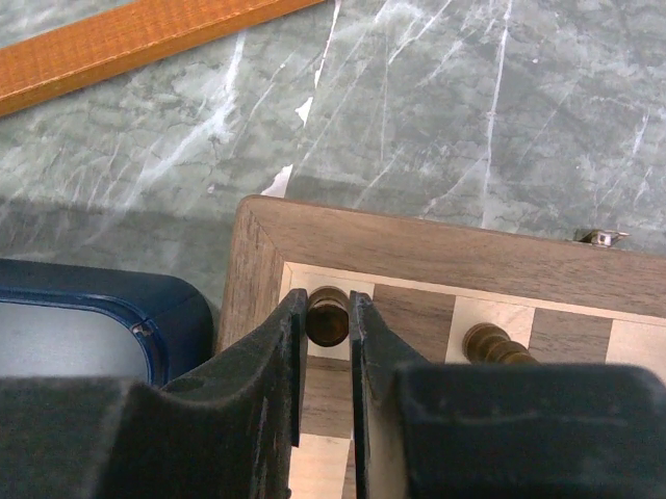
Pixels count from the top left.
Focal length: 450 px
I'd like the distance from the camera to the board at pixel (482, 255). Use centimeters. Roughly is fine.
17 cm.
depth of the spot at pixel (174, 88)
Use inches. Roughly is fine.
7 in.
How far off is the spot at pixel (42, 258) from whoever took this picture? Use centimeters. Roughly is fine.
19 cm.
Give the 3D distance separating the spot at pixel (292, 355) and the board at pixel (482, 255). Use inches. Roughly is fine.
3 in.
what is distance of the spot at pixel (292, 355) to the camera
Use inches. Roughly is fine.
5 in.
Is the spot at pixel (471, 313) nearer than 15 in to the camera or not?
Yes.
